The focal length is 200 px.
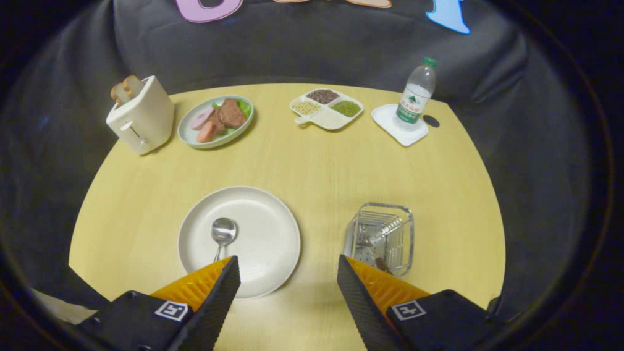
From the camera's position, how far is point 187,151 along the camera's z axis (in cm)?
43.3

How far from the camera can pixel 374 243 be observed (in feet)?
1.032

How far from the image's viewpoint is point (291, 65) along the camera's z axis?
0.585 metres

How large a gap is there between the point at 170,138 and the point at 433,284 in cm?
74.5

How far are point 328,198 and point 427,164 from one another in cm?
25.7

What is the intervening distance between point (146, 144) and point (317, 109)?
46.7cm

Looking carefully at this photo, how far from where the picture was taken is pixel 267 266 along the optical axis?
0.943 ft

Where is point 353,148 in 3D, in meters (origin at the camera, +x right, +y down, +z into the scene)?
(0.093, -0.070, 0.440)

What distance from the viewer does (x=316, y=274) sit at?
29.0 cm

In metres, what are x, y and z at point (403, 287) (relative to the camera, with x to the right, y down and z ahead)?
(0.055, 0.072, 0.091)

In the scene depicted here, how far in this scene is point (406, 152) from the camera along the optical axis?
43.6 centimetres

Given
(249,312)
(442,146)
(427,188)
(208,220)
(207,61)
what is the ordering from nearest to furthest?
1. (249,312)
2. (208,220)
3. (427,188)
4. (442,146)
5. (207,61)

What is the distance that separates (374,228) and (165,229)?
40.5 centimetres

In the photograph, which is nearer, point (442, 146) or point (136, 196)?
point (136, 196)

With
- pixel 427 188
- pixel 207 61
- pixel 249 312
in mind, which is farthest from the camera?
pixel 207 61

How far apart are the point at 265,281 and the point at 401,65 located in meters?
0.755

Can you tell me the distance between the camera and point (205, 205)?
12.90 inches

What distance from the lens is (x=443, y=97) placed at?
0.580m

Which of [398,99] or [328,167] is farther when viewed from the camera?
[398,99]

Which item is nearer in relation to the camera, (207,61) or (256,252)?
(256,252)

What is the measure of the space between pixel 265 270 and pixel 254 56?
0.698m

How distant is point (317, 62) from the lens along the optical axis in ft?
1.858

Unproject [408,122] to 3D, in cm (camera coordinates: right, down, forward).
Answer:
(24.0, -15.1, 44.5)
